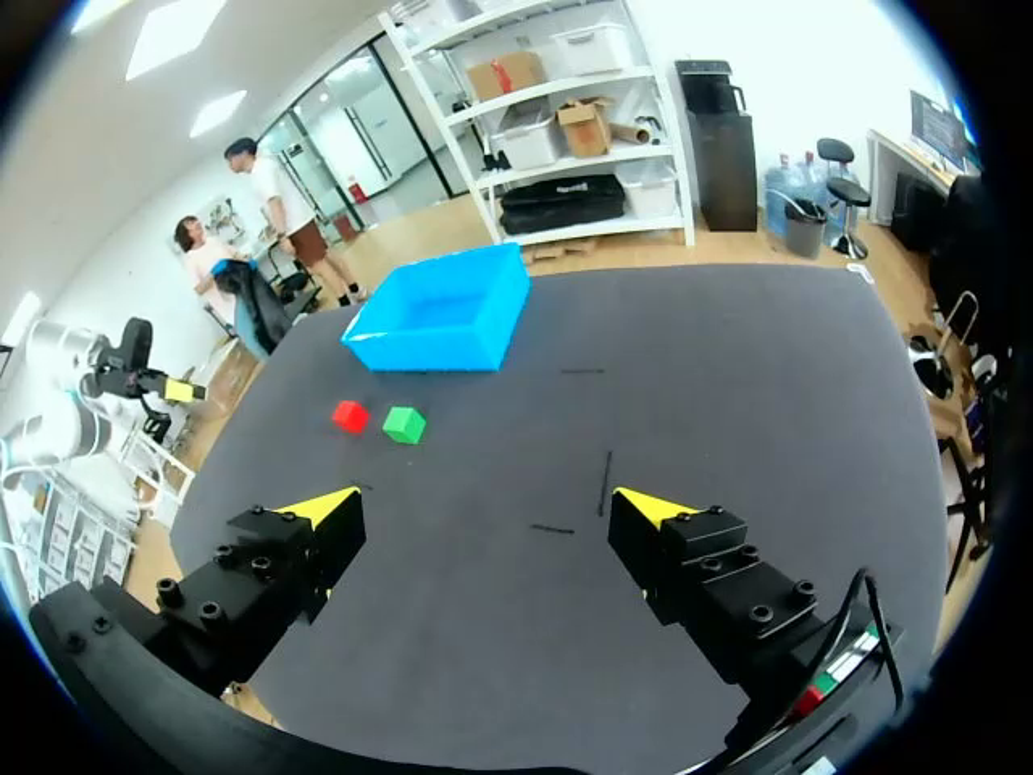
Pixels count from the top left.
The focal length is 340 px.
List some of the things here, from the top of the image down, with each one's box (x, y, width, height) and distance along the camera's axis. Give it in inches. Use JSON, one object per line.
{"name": "cardboard box", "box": [557, 97, 55, 61], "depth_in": 47.8}
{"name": "clear plastic storage box", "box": [492, 98, 73, 72], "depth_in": 51.5}
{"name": "black cabinet", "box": [688, 111, 69, 120], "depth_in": 43.8}
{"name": "white metal shelf", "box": [476, 140, 195, 51], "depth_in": 49.3}
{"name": "black bag", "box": [500, 174, 125, 60], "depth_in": 67.7}
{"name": "white metal shelf", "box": [507, 210, 177, 35], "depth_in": 62.3}
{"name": "blue plastic bin", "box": [341, 244, 190, 127], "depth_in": 19.6}
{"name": "red cube", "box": [332, 400, 38, 34], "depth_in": 15.8}
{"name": "green cube", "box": [383, 407, 43, 37], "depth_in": 13.9}

